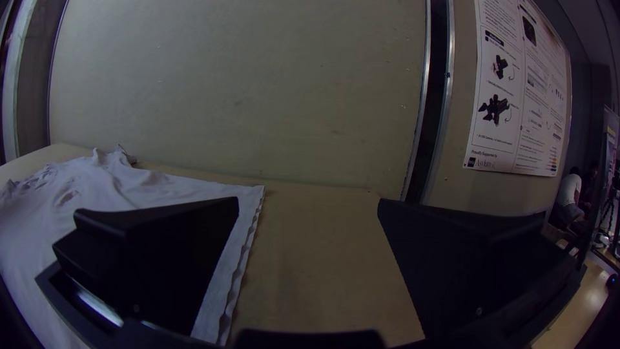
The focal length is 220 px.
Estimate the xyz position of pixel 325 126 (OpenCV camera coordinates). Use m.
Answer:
(0.041, -0.054, 0.561)

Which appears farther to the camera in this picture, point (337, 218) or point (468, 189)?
point (468, 189)

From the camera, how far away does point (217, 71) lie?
1.685ft

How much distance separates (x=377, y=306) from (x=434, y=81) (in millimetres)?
596

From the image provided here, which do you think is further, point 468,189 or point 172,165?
point 468,189

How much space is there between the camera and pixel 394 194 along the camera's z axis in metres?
0.616

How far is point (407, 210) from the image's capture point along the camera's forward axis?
0.079m

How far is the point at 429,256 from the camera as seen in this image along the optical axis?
0.061m

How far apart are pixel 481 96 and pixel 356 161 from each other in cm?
49.6

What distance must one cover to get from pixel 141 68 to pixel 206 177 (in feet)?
1.281

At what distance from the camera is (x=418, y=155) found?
59.6 centimetres

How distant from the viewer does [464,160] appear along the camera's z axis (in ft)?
1.998

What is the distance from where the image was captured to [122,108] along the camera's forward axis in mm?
498

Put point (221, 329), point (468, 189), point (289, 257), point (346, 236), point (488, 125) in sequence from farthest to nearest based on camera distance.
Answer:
point (468, 189)
point (488, 125)
point (346, 236)
point (289, 257)
point (221, 329)

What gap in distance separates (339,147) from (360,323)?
17.36 inches

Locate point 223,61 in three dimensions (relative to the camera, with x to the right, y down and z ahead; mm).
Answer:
(-218, -220, 510)

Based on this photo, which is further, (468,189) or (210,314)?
(468,189)

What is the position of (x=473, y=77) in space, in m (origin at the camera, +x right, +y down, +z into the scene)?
(0.533, -0.228, 0.549)

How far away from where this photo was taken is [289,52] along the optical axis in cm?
51.9

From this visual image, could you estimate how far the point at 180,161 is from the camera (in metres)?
0.543

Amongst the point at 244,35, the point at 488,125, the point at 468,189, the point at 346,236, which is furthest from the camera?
the point at 468,189

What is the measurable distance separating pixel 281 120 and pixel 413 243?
501 millimetres

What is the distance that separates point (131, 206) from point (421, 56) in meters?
0.777
